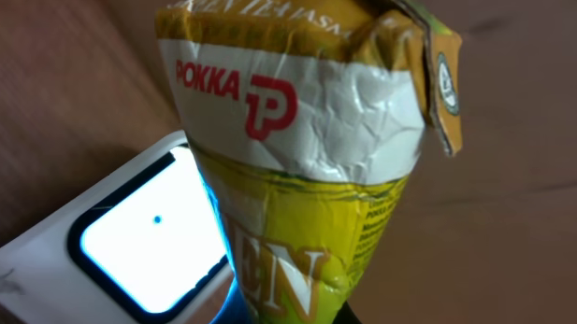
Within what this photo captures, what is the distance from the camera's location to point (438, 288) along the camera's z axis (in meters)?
0.242

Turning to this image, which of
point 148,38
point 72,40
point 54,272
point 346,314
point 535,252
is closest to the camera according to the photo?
point 346,314

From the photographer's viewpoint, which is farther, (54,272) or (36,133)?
(36,133)

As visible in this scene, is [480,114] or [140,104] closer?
[480,114]

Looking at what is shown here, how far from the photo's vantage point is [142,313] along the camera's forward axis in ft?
0.513

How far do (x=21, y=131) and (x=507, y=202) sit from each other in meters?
0.306

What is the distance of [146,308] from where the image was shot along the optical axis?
6.21 inches

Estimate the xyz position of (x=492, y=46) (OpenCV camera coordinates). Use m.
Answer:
(0.101, -0.057, 0.150)

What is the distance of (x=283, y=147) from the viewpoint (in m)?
0.056

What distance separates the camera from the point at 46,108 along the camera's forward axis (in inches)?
7.97

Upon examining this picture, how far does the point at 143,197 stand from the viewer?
16.0 cm

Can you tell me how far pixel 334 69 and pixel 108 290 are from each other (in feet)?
0.522

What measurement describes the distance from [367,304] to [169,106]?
0.867ft

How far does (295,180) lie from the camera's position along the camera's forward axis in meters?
0.056

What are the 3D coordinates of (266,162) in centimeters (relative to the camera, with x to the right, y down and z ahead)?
(-0.4, 0.0, 5.7)

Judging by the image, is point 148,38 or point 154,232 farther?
point 148,38

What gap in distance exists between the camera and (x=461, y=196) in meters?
0.195

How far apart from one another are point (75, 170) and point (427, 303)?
0.292 m

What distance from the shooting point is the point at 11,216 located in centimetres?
17.5

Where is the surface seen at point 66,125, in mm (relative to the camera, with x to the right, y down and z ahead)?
(-155, -25, 209)

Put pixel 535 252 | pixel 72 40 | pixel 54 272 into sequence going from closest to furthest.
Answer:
1. pixel 54 272
2. pixel 535 252
3. pixel 72 40

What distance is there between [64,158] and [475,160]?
10.41 inches

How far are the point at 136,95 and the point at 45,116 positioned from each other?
2.68 inches
